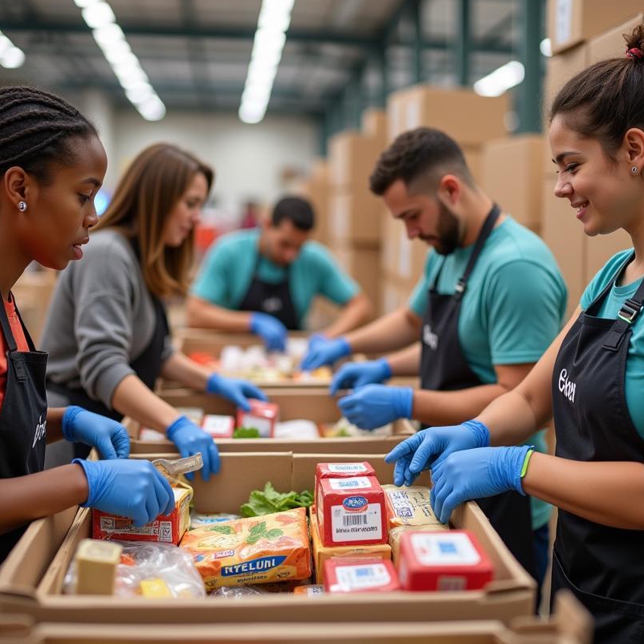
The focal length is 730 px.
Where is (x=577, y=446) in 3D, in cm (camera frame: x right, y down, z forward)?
(50, 24, 145)

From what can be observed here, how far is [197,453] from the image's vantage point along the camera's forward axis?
1710 mm

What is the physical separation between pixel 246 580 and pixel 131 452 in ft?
1.84

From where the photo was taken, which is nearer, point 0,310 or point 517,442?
point 0,310

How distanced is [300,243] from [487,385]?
2.07 metres

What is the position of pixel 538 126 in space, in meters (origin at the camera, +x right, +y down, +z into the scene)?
(1.36, -1.23, 4.56)

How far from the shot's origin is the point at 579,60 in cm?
258

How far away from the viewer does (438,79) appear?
12.5 meters

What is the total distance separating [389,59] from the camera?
401 inches

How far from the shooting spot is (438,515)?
1495mm

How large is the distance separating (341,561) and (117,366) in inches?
39.7

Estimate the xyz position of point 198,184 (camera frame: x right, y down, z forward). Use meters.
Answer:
(-0.42, -0.47, 2.51)

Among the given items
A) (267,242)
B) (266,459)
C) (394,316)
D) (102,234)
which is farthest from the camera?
(267,242)

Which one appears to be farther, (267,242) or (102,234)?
(267,242)

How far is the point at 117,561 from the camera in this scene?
1.15 metres

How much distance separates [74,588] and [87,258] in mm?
1187

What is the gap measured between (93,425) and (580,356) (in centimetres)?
112

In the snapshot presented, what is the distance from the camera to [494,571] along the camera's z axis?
1186 mm

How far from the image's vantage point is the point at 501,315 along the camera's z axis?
2.06 m

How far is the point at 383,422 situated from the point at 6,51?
10.6m

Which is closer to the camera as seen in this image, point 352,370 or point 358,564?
point 358,564

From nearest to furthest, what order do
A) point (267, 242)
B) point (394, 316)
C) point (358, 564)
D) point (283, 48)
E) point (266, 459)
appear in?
point (358, 564)
point (266, 459)
point (394, 316)
point (267, 242)
point (283, 48)

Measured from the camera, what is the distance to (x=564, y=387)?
1.50 meters
